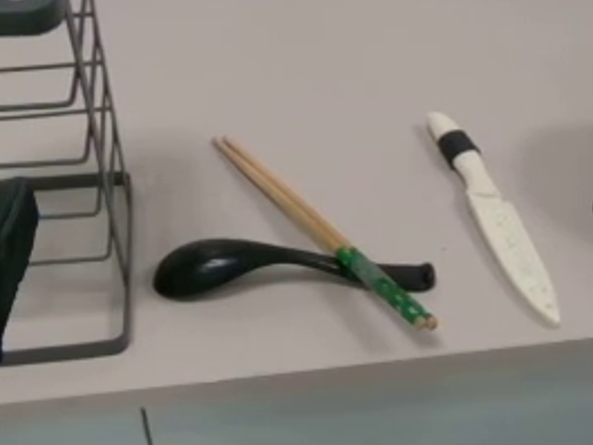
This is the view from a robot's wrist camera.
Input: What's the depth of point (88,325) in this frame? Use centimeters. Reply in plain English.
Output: The photo places point (88,325) at a depth of 40.9 centimetres.
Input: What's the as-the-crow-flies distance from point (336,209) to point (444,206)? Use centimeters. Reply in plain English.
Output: The distance from point (336,209) to point (444,206) is 7.2 centimetres.
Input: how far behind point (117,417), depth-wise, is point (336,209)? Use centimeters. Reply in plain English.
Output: Taking point (117,417) as the reference, point (336,209) is farther away by 9.3 centimetres.
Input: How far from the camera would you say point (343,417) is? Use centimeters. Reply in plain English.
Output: In this image, the depth of point (343,417) is roughly 43.5 centimetres.
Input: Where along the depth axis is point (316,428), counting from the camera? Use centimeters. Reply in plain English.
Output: The range from the camera to point (316,428) is 43.8 centimetres.
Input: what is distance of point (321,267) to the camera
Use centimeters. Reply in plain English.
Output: In camera coordinates, point (321,267) has a depth of 43.1 centimetres.
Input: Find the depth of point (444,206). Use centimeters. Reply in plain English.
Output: The z-distance from the camera to point (444,206) is 49.4 centimetres.
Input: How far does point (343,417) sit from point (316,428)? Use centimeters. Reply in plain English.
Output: The distance of point (316,428) from point (343,417) is about 1.8 centimetres.
